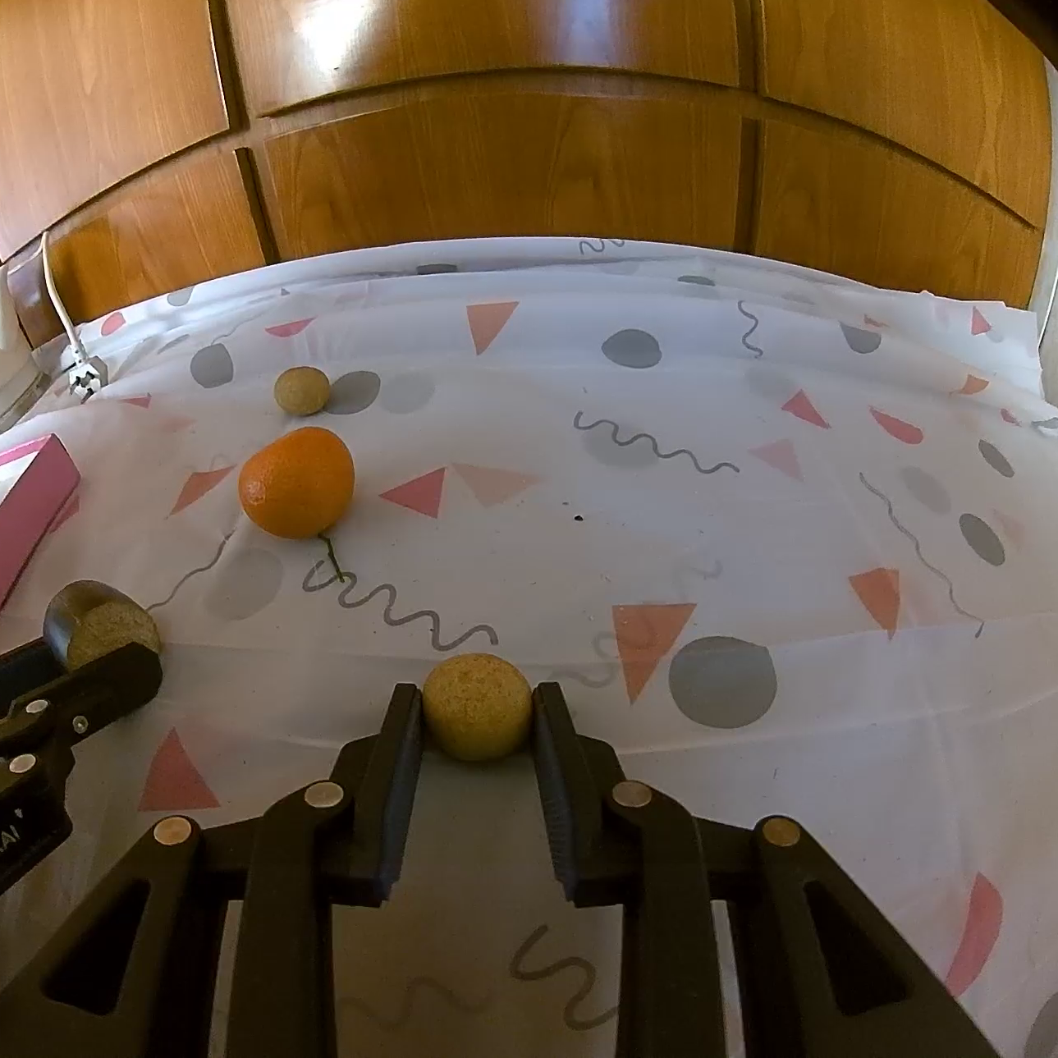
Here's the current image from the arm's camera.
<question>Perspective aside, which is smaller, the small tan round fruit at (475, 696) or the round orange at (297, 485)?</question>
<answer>The small tan round fruit.</answer>
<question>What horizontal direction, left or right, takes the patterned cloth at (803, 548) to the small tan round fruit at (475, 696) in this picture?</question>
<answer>Left.</answer>
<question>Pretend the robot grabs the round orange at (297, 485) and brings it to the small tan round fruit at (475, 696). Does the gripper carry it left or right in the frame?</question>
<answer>Right.</answer>
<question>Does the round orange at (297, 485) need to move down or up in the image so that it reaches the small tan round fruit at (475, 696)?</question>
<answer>Down.</answer>
